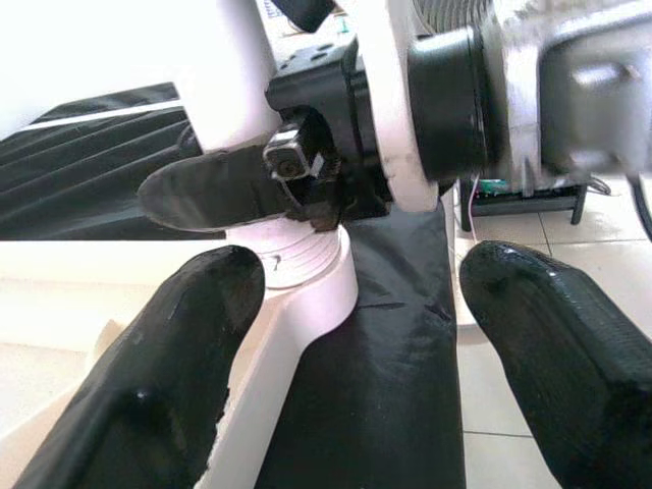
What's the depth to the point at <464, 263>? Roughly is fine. 103 millimeters.
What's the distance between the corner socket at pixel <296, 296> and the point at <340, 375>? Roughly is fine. 55 millimeters.
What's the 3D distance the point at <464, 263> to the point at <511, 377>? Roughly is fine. 31 millimeters.
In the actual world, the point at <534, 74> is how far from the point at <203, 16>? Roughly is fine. 119 millimeters.
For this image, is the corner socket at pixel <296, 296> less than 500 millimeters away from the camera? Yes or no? Yes.
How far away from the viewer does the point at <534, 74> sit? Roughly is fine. 98 millimeters.
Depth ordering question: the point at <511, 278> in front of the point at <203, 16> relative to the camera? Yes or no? Yes.
